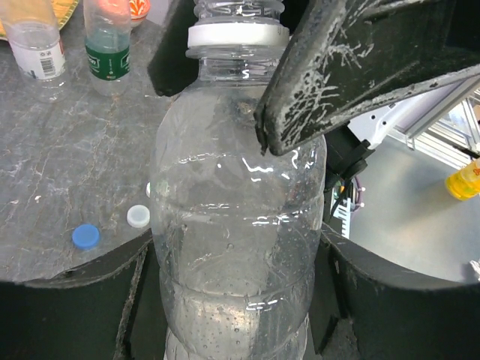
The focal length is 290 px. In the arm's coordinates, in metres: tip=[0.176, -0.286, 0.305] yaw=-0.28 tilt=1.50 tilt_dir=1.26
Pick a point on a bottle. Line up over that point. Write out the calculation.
Bottle: pixel (237, 211)
Where the gripper would land: (241, 217)
Gap right in the image ≈ -0.019 m
Gap up in the image ≈ -0.032 m (measured parallel to the ground, though from here the point appears above the landing spot)
Image right, in the arm's axes = (cos(yaw), sin(yaw)) = (cos(-0.28), sin(-0.28)) = (0.961, -0.276)
Image up, in the arm's axes = (-sin(yaw), cos(yaw)) = (0.276, 0.961)
Move = gap right × image right + gap up × image up = -0.019 × (0.961, -0.276) + (-0.032) × (0.276, 0.961) = (-0.027, -0.026) m
Target = tip + move = (0.176, -0.286) + (-0.027, -0.026) = (0.149, -0.312) m
Length of the move = √((-0.027)² + (-0.026)²) = 0.037 m
Lined up to begin with (within 0.02 m)? 0.037 ≥ 0.02, so no
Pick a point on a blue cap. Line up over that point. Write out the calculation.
Blue cap: pixel (85, 236)
Where the gripper would land: (241, 217)
Gap right in the image ≈ -0.133 m
Gap up in the image ≈ 0.092 m (measured parallel to the ground, though from here the point appears below the landing spot)
Image right, in the arm's axes = (cos(yaw), sin(yaw)) = (cos(-0.28), sin(-0.28)) = (0.961, -0.276)
Image up, in the arm's axes = (-sin(yaw), cos(yaw)) = (0.276, 0.961)
Move = gap right × image right + gap up × image up = -0.133 × (0.961, -0.276) + 0.092 × (0.276, 0.961) = (-0.102, 0.125) m
Target = tip + move = (0.176, -0.286) + (-0.102, 0.125) = (0.074, -0.161) m
Length of the move = √((-0.102)² + 0.125²) = 0.161 m
Lined up to begin with (within 0.02 m)? 0.161 ≥ 0.02, so no
